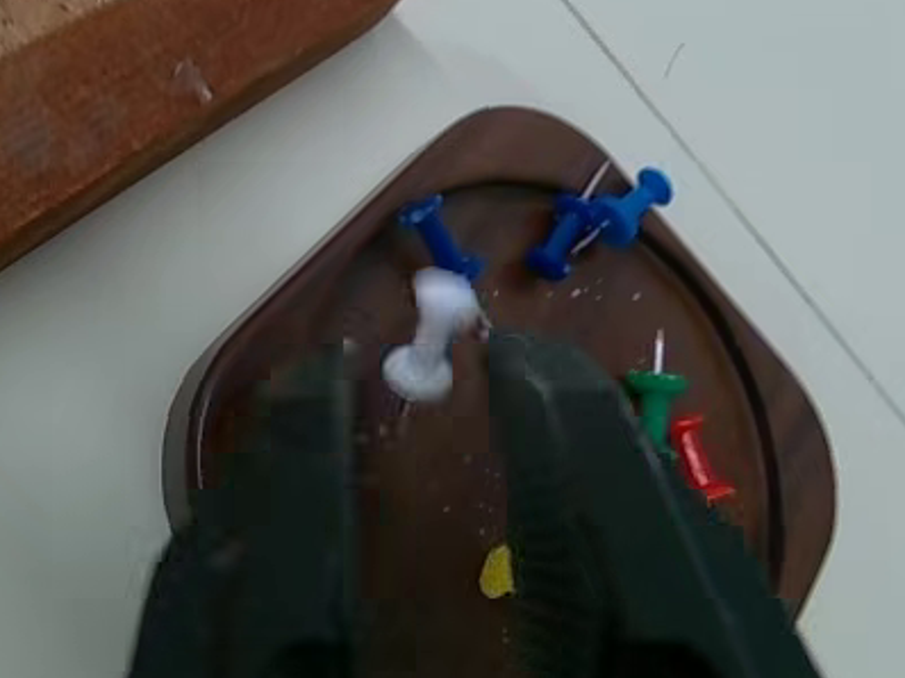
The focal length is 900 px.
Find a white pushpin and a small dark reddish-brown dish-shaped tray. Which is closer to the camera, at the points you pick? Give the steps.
White pushpin: pixel (428, 342), depth ≈ 12.9 cm
Small dark reddish-brown dish-shaped tray: pixel (765, 406), depth ≈ 16.1 cm
Compare the depths: 12.9 < 16.1
Answer: white pushpin
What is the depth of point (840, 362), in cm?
19.5
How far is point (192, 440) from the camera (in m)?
0.11
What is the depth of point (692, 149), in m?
0.19
